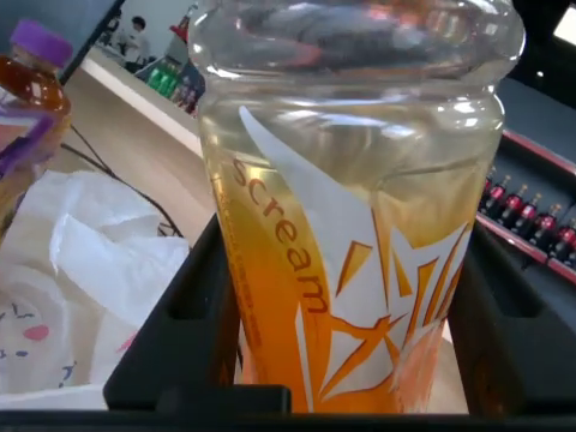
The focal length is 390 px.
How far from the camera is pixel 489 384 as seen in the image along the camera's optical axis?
0.243 feet

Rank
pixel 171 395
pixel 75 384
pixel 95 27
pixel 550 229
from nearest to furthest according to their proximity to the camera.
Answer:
pixel 171 395
pixel 75 384
pixel 95 27
pixel 550 229

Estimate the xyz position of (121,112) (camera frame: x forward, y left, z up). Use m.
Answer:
(0.677, 0.280, 0.176)

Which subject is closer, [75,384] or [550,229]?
[75,384]

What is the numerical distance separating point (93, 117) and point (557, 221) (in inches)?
66.89

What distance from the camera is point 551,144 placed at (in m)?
1.636

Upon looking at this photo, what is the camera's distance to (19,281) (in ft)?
1.149

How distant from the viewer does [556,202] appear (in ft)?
5.158

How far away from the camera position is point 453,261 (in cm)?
8.1

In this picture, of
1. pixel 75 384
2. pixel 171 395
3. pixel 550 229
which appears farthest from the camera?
pixel 550 229

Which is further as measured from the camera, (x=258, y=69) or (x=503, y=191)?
(x=503, y=191)

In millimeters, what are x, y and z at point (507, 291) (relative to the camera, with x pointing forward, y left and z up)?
(84, -49, -17)

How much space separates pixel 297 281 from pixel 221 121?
0.033 metres

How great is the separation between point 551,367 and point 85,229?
274 millimetres

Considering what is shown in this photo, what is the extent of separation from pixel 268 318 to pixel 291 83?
0.048 m

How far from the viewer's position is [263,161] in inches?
2.71

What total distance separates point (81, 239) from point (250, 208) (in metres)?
0.236

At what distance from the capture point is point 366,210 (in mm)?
69

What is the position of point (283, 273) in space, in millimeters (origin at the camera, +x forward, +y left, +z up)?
(76, 1, -11)

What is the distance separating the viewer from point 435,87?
0.228 ft

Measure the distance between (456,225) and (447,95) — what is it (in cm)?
2.6

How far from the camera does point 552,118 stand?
1.654 metres
